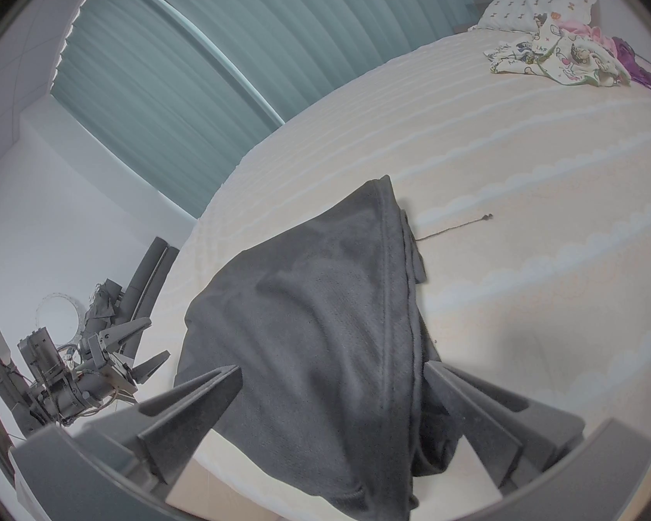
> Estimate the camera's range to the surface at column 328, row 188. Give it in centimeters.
28.1cm
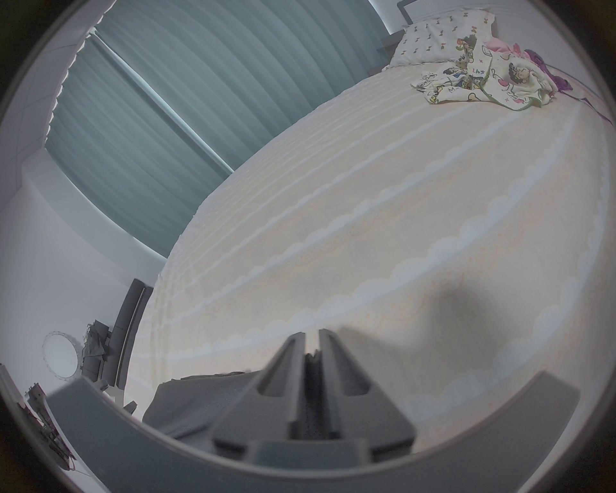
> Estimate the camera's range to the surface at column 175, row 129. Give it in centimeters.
94.8cm
